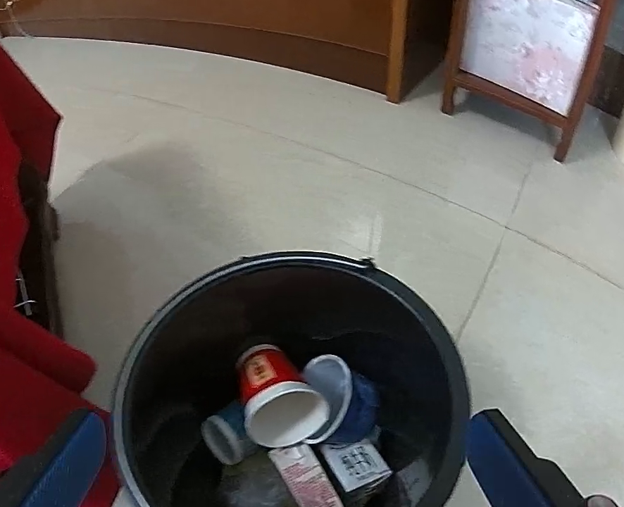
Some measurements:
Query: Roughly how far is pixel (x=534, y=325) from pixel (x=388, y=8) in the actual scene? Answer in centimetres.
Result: 67.2
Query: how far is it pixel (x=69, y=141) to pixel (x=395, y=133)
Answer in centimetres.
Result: 76.3
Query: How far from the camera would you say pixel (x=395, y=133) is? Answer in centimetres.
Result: 86.5
